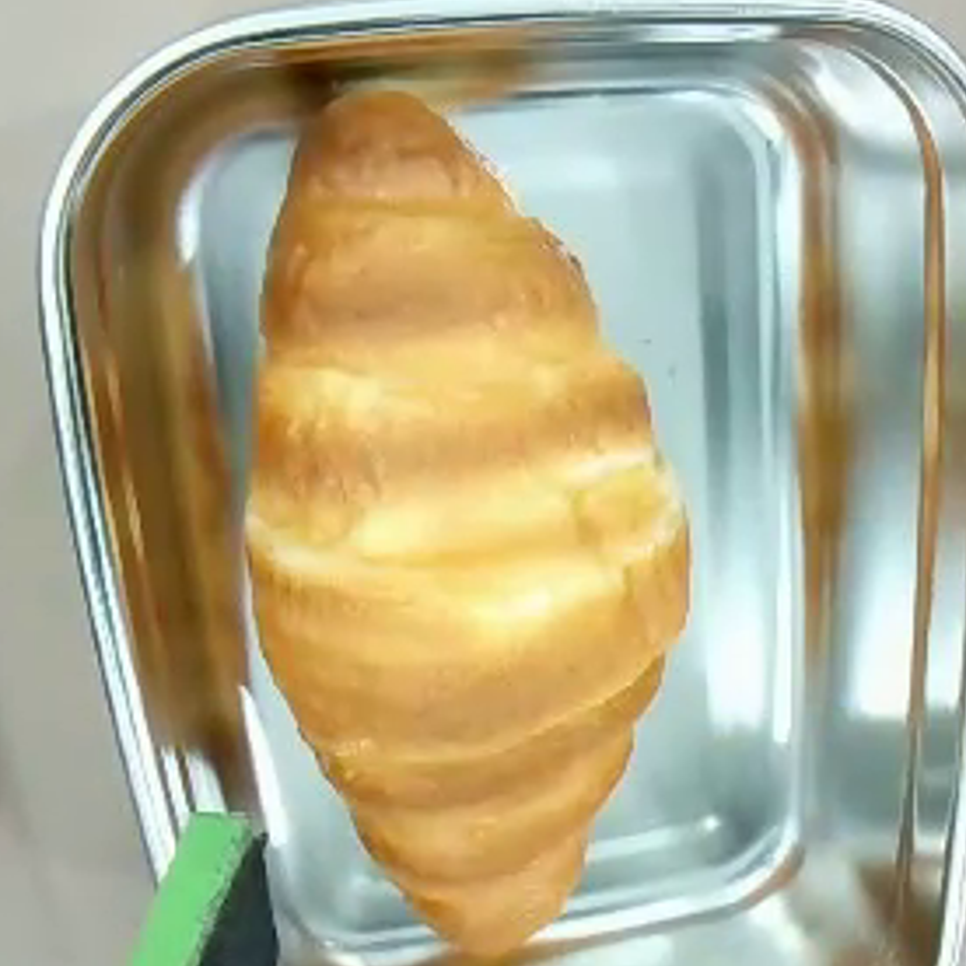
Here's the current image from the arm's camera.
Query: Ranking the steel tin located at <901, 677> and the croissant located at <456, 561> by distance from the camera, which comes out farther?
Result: the steel tin
